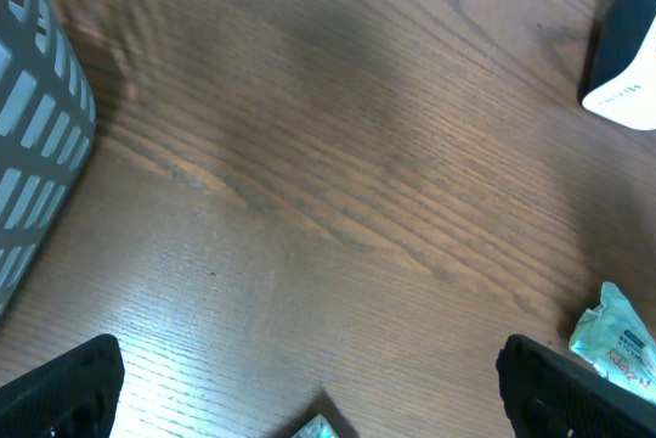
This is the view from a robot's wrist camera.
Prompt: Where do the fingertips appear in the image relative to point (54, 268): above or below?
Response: below

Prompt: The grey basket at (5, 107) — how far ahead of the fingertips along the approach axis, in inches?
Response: 2.6 in

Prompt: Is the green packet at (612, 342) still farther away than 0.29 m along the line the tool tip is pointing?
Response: no

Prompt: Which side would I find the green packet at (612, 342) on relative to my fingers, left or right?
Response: right

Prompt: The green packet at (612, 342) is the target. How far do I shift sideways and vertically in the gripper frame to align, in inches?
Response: right: 10.1 in / down: 6.5 in

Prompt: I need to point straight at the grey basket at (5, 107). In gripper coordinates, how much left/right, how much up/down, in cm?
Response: left: 10.2 cm / up: 4.8 cm

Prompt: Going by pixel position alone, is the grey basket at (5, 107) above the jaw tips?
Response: yes

